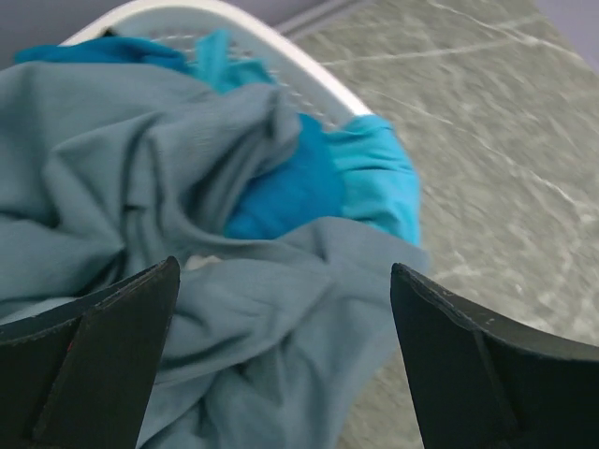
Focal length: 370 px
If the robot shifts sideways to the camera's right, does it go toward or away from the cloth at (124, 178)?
Away from.
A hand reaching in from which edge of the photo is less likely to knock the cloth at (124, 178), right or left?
Right.
